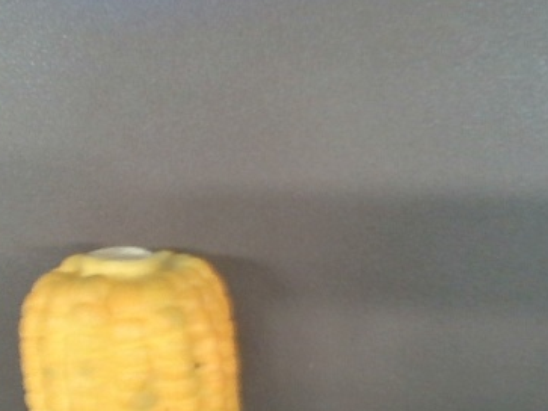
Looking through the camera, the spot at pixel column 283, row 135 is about 15cm away.
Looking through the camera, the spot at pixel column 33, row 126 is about 15cm away.
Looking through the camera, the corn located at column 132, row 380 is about 11cm away.
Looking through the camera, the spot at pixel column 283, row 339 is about 16cm away.
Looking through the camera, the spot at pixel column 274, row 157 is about 15cm away.
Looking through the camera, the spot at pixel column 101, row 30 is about 15cm away.
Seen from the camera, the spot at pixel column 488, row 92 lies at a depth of 16cm.
